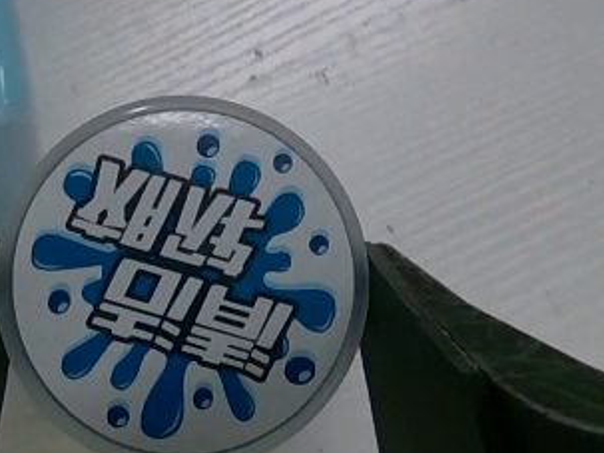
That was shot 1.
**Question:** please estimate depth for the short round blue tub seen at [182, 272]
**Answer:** Around 13.1 centimetres.

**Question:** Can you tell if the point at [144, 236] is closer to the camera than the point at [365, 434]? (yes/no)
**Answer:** Yes.

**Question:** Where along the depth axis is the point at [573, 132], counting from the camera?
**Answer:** Around 22.0 centimetres.

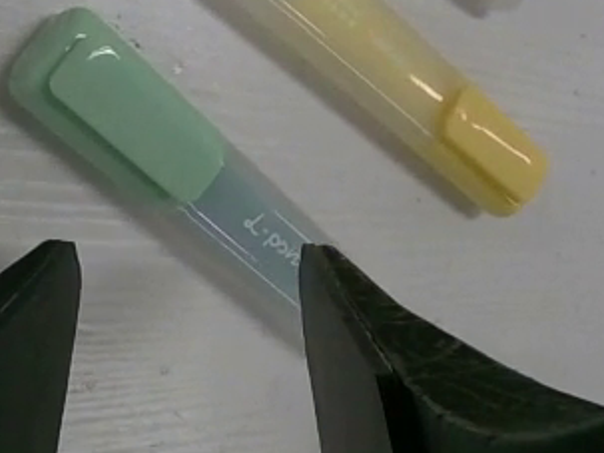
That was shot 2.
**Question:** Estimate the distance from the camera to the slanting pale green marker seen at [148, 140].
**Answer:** Around 15.6 centimetres.

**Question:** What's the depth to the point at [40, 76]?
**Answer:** Around 14.5 centimetres.

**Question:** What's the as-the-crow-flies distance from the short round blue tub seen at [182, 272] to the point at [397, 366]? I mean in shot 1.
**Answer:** Around 3.9 centimetres.

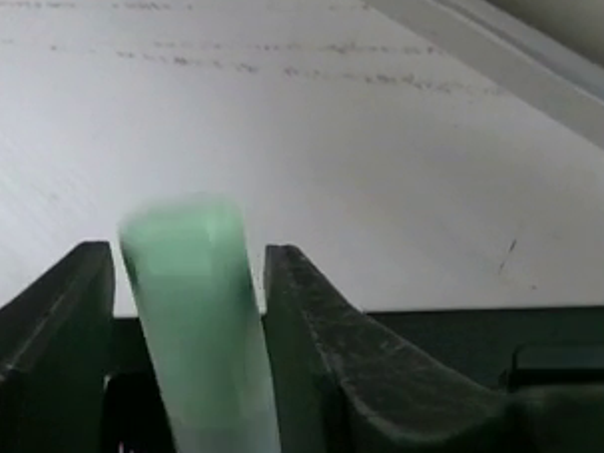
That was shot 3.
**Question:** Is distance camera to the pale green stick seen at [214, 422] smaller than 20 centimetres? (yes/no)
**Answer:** Yes.

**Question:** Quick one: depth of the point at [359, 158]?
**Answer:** Around 35.5 centimetres.

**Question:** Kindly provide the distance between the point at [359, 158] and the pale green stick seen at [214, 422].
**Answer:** Around 21.4 centimetres.

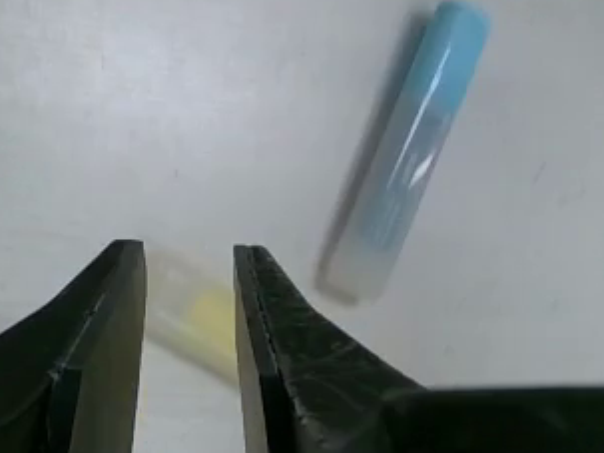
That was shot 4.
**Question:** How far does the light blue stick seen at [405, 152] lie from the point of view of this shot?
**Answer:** Around 28.9 centimetres.

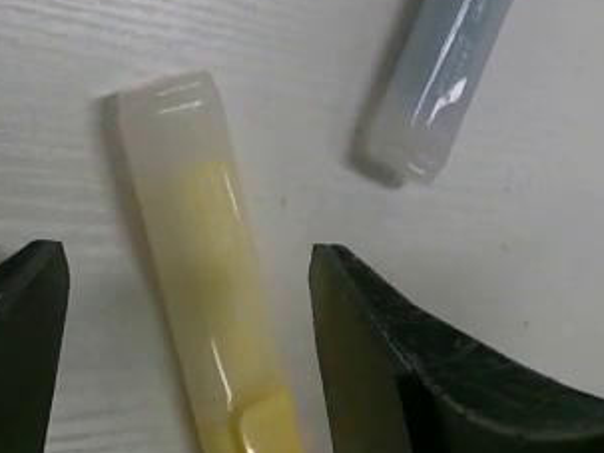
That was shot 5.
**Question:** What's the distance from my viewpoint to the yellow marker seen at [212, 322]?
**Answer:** Around 17.3 centimetres.

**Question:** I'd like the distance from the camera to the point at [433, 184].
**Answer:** Around 22.1 centimetres.

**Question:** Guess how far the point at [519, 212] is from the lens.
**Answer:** Around 24.4 centimetres.

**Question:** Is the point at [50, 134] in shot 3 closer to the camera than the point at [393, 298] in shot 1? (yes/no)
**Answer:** No.

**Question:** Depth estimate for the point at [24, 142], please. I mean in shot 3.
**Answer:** Around 36.1 centimetres.

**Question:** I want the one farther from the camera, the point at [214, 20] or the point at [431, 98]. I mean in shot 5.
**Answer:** The point at [431, 98].

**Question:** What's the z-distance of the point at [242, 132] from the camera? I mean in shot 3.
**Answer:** Around 36.1 centimetres.

